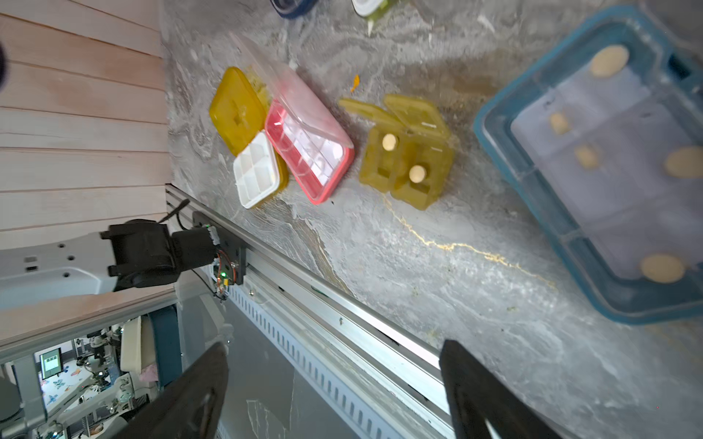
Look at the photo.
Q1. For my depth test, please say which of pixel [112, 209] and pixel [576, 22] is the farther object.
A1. Pixel [112, 209]

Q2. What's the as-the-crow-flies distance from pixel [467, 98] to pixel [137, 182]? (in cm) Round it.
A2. 71 centimetres

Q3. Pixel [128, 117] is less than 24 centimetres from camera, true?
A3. No

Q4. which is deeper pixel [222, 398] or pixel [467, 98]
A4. Pixel [467, 98]

